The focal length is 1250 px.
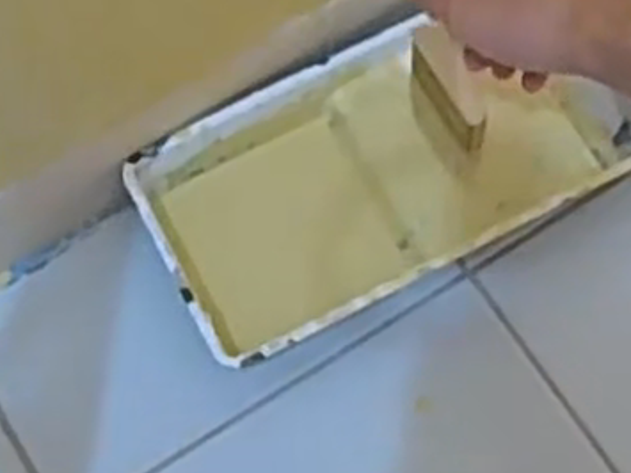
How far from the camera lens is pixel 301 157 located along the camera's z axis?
2.709ft

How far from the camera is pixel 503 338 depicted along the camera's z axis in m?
0.795

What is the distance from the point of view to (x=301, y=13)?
751 millimetres

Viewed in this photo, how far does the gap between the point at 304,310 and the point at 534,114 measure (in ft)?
0.622

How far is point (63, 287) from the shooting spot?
812 millimetres

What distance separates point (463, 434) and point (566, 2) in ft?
1.060

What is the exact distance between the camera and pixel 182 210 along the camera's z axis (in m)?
0.813

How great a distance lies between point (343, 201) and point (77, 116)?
0.621 feet

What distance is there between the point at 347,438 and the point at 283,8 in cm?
26.4

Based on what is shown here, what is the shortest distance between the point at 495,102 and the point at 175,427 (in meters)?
0.286

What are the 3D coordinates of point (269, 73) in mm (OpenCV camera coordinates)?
(-29, -102, 787)

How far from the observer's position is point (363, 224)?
0.809 metres

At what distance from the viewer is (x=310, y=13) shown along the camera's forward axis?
756 millimetres

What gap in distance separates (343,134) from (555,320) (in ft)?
0.599

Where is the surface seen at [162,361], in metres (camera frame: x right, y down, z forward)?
(-0.097, 0.080, 0.790)

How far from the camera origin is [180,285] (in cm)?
74.9

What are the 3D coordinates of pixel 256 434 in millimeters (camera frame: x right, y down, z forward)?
(-37, 123, 773)

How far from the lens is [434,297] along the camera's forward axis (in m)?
0.801
